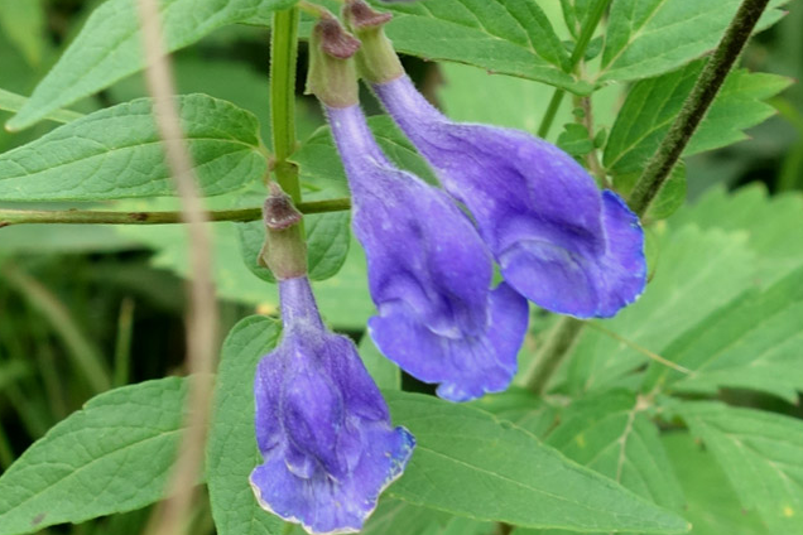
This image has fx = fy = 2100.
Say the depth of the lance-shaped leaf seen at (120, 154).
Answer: The camera is 16.0 cm from the lance-shaped leaf seen at (120, 154).
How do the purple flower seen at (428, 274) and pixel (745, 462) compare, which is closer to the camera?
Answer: The purple flower seen at (428, 274) is the nearer one.
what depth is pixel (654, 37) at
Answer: Close to 18.7 cm.
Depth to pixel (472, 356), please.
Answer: Pixel (472, 356) sits about 15.9 cm away.
